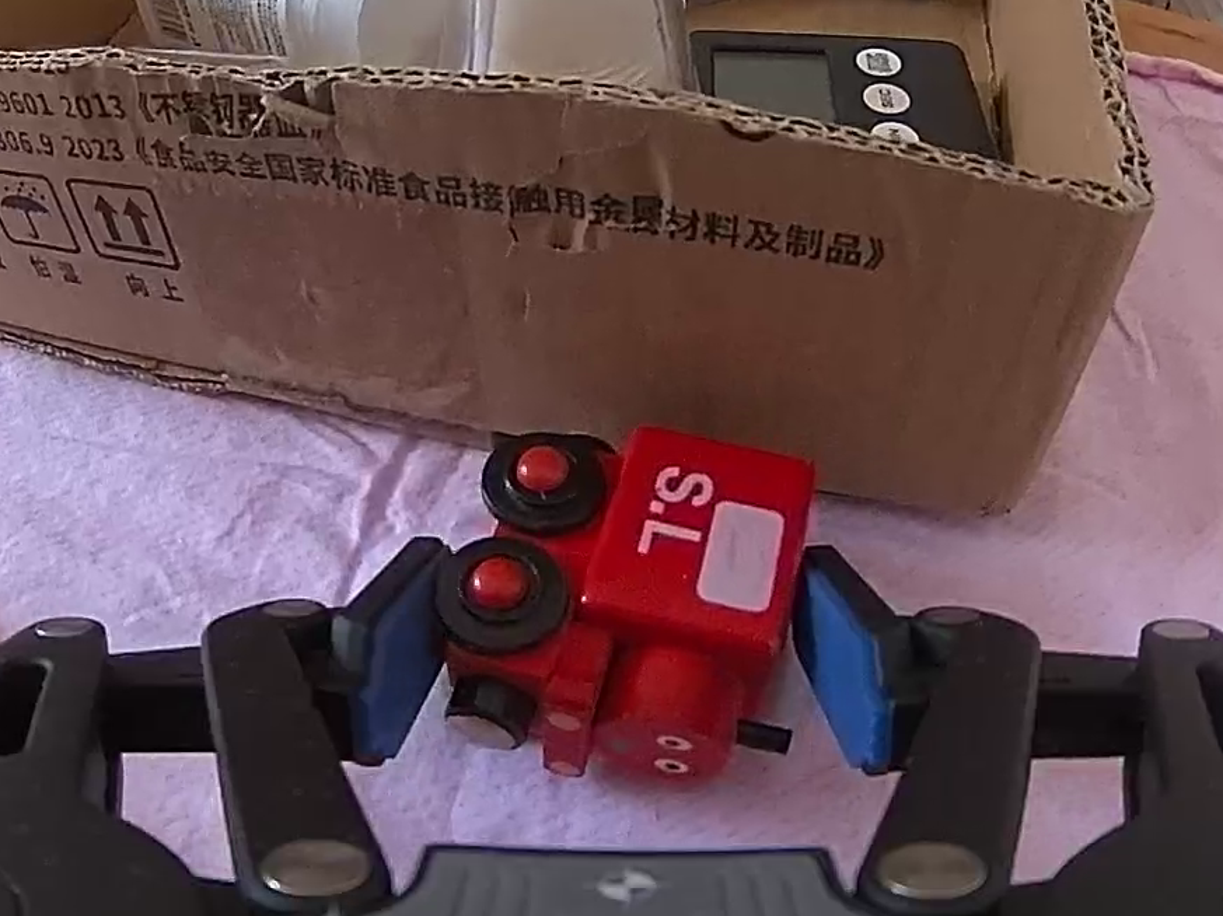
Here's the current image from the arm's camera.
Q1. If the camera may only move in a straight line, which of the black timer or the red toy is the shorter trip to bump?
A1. The red toy

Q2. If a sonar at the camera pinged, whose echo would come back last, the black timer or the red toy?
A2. The black timer

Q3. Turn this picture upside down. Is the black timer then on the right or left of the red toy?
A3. Left

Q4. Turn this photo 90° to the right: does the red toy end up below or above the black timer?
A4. Above

